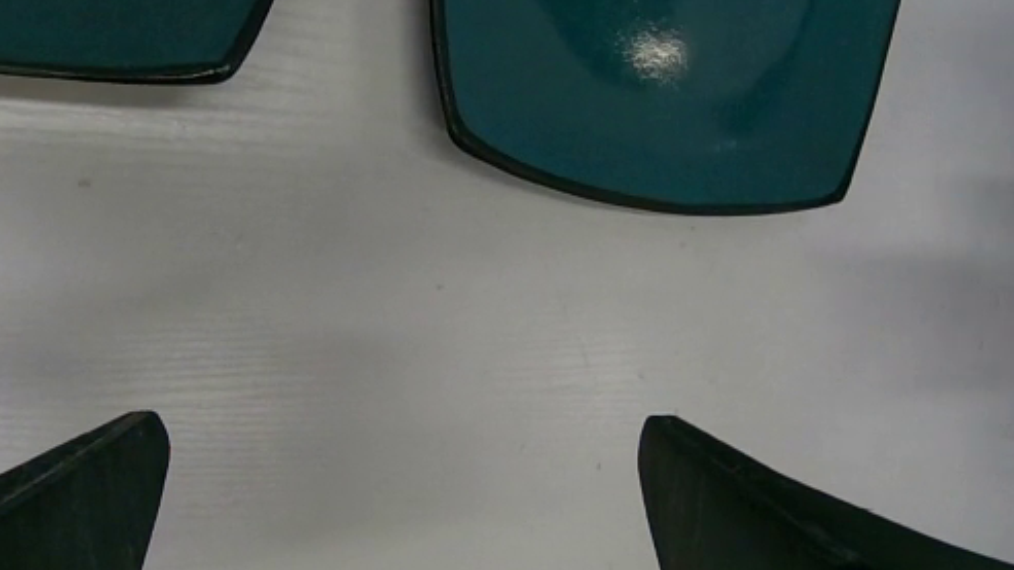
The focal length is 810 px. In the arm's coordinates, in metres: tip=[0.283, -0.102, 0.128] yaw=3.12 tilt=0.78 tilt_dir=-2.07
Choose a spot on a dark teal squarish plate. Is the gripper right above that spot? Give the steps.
Dark teal squarish plate: pixel (667, 5)
Where the gripper would land: (265, 322)
Error right in the picture ≈ 0.127 m
Error up in the picture ≈ 0.099 m
Picture right, in the arm's axes = (cos(yaw), sin(yaw)) = (cos(3.12), sin(3.12)) = (-1.000, 0.022)
Picture up, in the arm's axes = (-sin(yaw), cos(yaw)) = (-0.022, -1.000)
Move = error right × picture right + error up × picture up = 0.127 × (-1.000, 0.022) + 0.099 × (-0.022, -1.000) = (-0.129, -0.096) m
Goal = tip + move = (0.283, -0.102) + (-0.129, -0.096) = (0.154, -0.198) m
Distance to move = √((-0.129)² + (-0.096)²) = 0.161 m
Lined up (within 0.02 m)? 0.161 ≥ 0.02, so no
